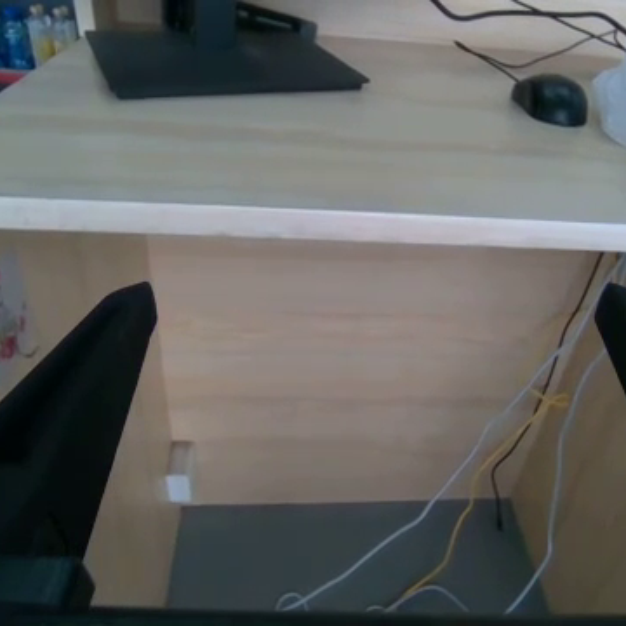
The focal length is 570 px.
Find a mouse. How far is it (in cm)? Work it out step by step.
Pixel: (550, 94)
Edge pixels: (515, 100), (586, 100)
Size in the image = 586 − 515 = 71 px
True size ≈ 6.1 cm
Depth = focal length × true size ÷ size in the image = 570 × 6.1 ÷ 71 = 49.0 cm
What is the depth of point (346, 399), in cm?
106.3
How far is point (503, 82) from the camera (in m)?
0.58
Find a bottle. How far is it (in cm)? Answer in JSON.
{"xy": [19, 54], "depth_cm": 149.0}
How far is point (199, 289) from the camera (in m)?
0.87
